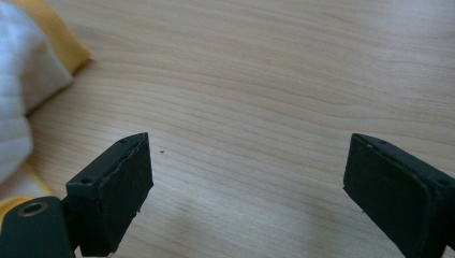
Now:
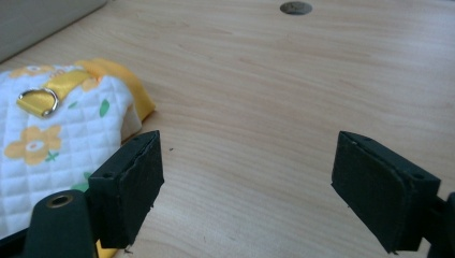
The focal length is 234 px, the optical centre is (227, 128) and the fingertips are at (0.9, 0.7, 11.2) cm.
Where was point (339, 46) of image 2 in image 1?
out of view
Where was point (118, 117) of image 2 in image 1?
[11, 56]
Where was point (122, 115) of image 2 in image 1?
[21, 54]
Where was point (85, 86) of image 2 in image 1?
out of view
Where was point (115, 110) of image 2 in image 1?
[6, 46]
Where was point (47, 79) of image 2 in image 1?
out of view
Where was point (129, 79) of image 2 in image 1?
[37, 9]
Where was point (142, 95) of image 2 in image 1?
[63, 34]
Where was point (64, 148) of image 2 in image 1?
out of view
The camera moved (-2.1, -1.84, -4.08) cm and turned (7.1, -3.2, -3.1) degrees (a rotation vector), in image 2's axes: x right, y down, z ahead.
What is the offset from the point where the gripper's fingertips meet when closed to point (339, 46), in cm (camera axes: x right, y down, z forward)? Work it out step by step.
Same point in image 1: out of view, so can't triangulate
Depth by eye ≈ 28.4 cm
Right of the camera ≈ 13.8 cm
Down from the camera ≈ -10.0 cm
Offset = (right, down, depth) − fingertips = (13.8, -10.0, 28.4) − (0.9, 0.7, 11.2) = (12.9, -10.7, 17.2) cm
If I closed now, would that point be between the fingertips? no
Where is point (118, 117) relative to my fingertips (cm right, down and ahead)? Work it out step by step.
Same point in image 1: (11, 56)
Lens distortion: small
Without the rotation = (11, 56) rotated by (-7.1, 3.2, 3.1) degrees = (43, 79)
Disparity in x = 43 − 118 = -75 px
Pixels from centre = 43 − 227 = -184 px
Depth = (focal length × move right − pixels from centre × move ahead) / disparity = (234 × (-2.1) − (-184) × (-4.08)) / (-75) = (-491.4 − 750.72) / (-75) = -1242.12 / (-75) = 16.6 cm
Right of the camera = (x − centre x) × depth / focal length = (118 − 227) × 16.6 / 234 = -7.7 cm
Down from the camera = (y − centre y) × depth / focal length = (117 − 128) × 16.6 / 234 = -0.8 cm
Offset = (right, down, depth) − fingertips = (-7.7, -0.8, 16.6) − (0.9, 0.7, 11.2) = (-8.6, -1.5, 5.4) cm
If I closed now, would that point be between the fingertips? no
